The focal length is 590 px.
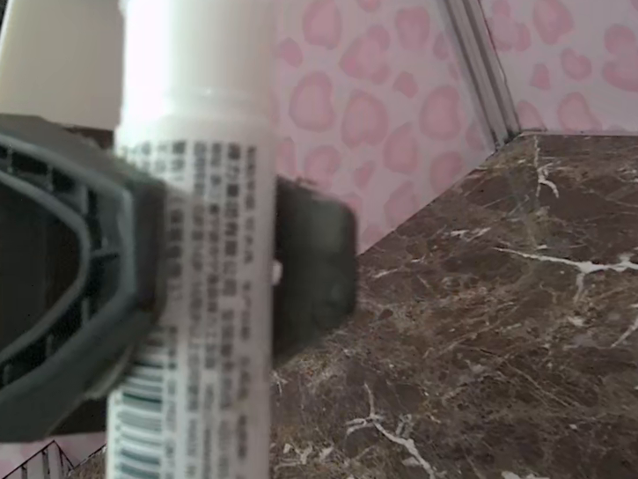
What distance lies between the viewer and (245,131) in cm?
8.3

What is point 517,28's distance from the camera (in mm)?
813

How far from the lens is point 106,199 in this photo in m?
0.074

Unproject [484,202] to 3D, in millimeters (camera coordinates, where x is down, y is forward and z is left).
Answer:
(-38, 734, -178)

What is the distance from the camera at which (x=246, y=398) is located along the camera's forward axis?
0.082 meters

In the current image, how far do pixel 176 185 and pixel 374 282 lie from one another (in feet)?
2.018

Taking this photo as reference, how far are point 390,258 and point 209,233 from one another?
0.646m

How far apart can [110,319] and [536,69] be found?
0.833m

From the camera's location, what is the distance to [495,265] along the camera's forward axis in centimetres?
62.3

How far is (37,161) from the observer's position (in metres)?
0.097

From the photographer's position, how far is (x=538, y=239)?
627 millimetres

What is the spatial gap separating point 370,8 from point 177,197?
2.561ft

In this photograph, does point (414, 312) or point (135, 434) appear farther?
point (414, 312)

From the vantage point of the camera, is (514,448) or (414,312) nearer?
(514,448)

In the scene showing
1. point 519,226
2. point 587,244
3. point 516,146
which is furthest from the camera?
point 516,146

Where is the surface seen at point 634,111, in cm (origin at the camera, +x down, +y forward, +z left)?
(-13.2, 75.0, -33.6)

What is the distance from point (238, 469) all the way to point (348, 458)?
422 millimetres

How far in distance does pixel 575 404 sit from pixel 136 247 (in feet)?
1.420

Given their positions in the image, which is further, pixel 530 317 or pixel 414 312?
pixel 414 312

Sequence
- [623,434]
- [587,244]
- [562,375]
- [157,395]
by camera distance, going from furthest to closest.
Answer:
[587,244] → [562,375] → [623,434] → [157,395]

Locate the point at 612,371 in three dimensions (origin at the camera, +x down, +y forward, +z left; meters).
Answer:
(0.085, 0.457, -0.193)

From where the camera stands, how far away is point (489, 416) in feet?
1.521

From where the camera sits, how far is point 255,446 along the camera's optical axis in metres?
0.082
